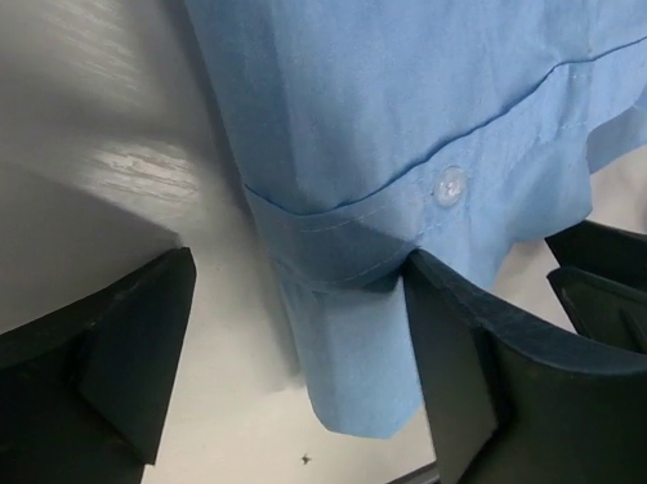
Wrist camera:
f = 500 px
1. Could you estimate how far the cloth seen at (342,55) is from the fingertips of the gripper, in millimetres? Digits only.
61
